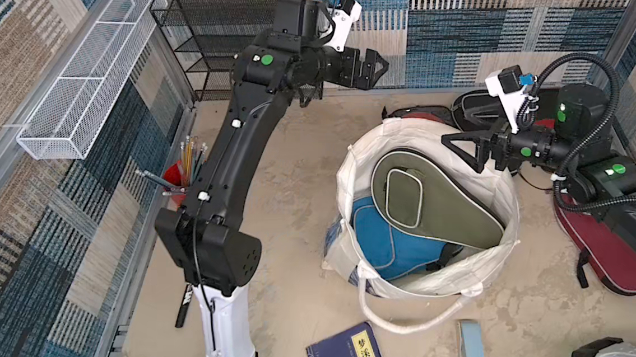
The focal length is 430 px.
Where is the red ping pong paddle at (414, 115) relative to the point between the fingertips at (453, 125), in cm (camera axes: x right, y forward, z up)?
-2.6, 44.8, 3.4
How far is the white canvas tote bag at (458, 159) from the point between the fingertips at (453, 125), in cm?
7.2
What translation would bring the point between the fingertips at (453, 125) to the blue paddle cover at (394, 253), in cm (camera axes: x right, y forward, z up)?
-9.0, 17.6, -26.3
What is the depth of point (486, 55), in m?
1.192
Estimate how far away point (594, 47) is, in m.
1.172
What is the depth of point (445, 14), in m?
1.088
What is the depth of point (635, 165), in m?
0.544
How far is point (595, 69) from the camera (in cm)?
122.2
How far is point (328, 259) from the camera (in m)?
0.849
